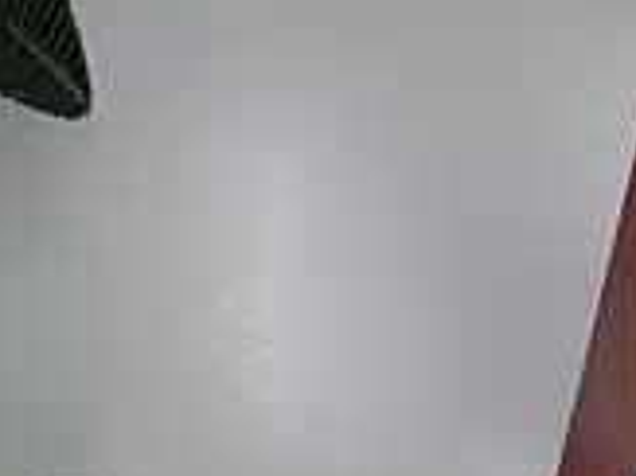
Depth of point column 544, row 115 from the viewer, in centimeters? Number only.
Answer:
37.0
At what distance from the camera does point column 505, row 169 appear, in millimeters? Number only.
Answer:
366
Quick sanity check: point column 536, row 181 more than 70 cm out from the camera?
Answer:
No.
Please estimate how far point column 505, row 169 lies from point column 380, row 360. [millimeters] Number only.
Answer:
99
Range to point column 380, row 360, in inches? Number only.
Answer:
14.2
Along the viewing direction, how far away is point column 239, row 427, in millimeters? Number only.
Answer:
317
